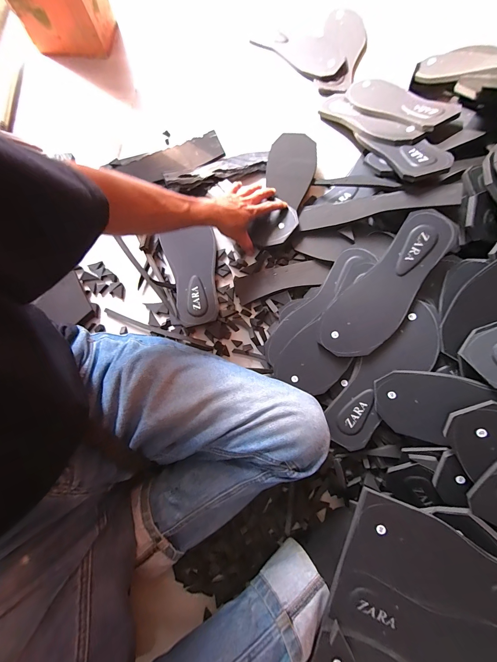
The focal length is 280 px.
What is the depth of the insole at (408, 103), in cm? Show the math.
Edges: (350, 86), (454, 119)
Physical span ≈ 21.2 cm
Span in pixels = √((454 − 350)² + (119 − 86)²) = 109 px
Depth = focal length × physical span / span in pixels = 280 × 21.2 / 109 = 54.5 cm
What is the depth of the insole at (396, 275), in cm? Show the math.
Edges: (449, 219), (331, 353)
Physical span ≈ 27.9 cm
Span in pixels = √((449 − 331)² + (353 − 219)²) = 179 px
Depth = focal length × physical span / span in pixels = 280 × 27.9 / 179 = 43.6 cm
